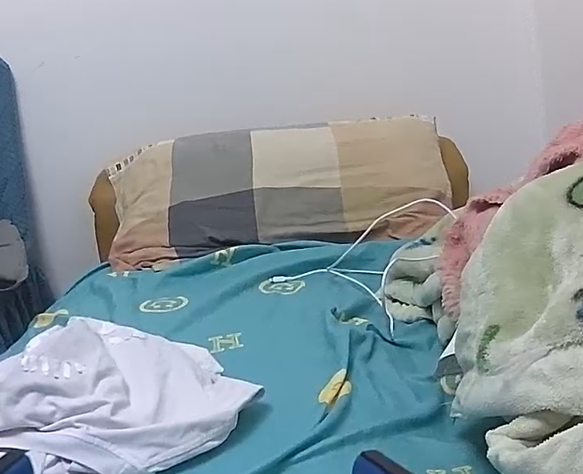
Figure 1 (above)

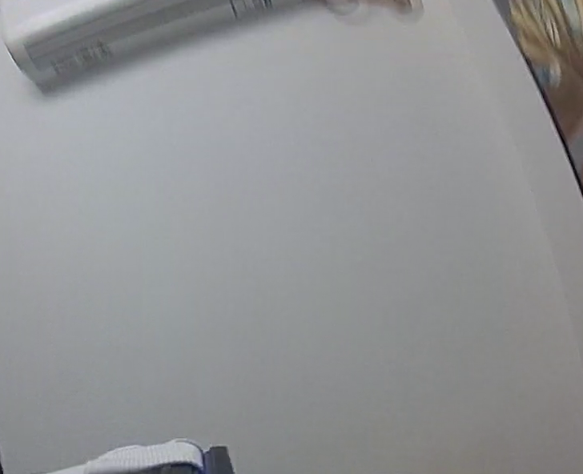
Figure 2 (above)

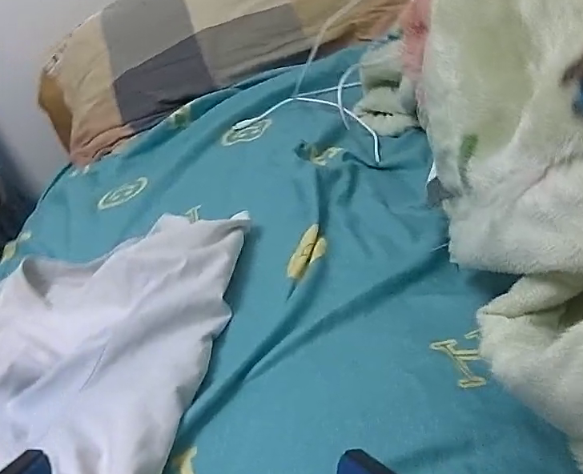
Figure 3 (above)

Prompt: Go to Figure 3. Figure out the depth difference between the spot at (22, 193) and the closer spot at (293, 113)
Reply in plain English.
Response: 53.3 centimeters.

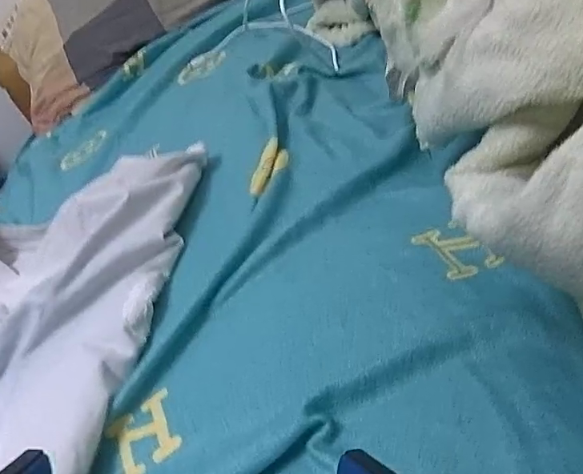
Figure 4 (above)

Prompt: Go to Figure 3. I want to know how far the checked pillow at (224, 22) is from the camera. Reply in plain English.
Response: Depth: 97.3 centimeters.

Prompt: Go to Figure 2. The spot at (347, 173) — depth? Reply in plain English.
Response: Roughly 151.5 centimeters.

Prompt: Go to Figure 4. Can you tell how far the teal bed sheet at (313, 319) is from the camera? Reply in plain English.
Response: The teal bed sheet at (313, 319) sits about 30.9 centimeters away.

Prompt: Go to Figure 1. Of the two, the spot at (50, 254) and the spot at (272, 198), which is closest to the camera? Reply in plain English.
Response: It's the spot at (272, 198).

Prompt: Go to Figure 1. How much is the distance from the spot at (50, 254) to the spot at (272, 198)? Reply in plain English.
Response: Straight line: 67.4 centimeters.

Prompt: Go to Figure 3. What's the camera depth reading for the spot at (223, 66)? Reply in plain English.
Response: 95.3 centimeters from the camera.

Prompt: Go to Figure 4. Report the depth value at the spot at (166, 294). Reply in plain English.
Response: Roughly 37.7 centimeters from the viewpoint.

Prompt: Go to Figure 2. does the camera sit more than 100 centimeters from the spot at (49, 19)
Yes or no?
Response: Yes

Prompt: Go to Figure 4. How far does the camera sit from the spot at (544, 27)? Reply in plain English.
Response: Its depth is about 16.7 centimeters.

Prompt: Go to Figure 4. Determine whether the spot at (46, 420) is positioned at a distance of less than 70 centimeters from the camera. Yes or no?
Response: Yes

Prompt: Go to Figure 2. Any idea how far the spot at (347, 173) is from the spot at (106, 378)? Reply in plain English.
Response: Just about 80.6 centimeters.

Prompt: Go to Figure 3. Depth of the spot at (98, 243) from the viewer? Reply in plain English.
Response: 66.6 centimeters.

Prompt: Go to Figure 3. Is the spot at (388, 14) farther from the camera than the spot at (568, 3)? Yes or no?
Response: Yes

